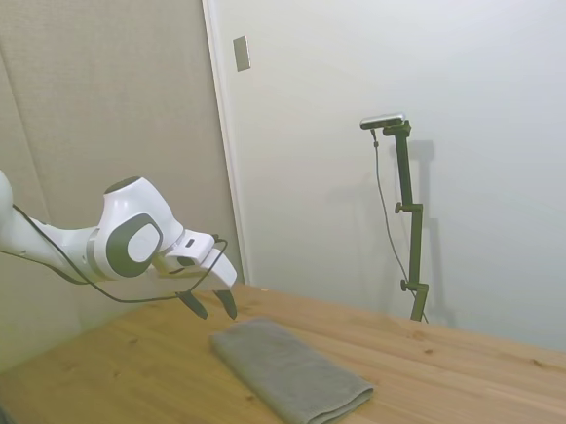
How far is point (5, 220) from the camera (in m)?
0.464
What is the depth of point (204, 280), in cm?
72.8
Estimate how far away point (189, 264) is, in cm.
68.5
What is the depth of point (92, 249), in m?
0.592
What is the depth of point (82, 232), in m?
0.639
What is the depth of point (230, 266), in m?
0.720
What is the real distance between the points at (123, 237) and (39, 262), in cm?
15.0
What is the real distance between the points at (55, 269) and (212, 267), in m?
0.262
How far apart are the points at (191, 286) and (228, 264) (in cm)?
9.9
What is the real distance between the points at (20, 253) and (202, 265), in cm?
28.0
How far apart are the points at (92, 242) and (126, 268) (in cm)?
7.0
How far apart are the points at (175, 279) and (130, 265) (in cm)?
17.9
